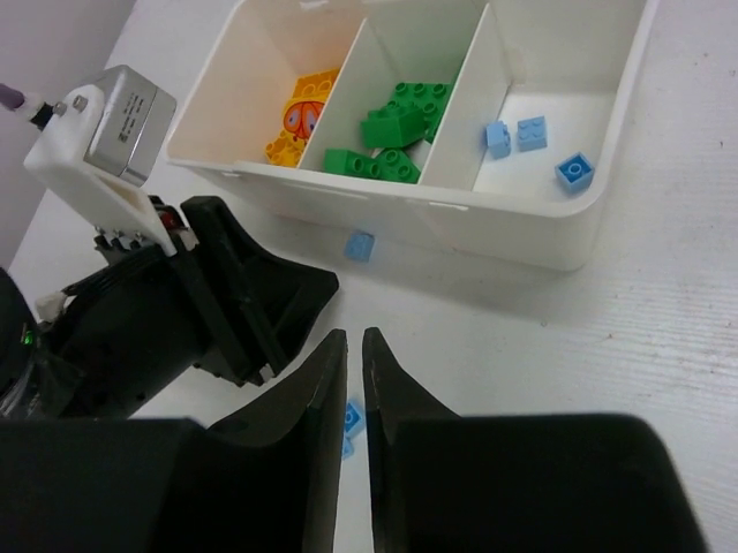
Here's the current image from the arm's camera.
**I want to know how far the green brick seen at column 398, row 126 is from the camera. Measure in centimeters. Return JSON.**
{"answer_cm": 29.2}

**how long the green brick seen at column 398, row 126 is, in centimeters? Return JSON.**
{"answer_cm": 4.3}

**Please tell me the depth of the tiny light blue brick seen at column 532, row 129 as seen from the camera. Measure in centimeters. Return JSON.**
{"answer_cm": 27.3}

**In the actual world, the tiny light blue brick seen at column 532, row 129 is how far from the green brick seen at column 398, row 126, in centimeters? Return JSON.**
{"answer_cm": 8.2}

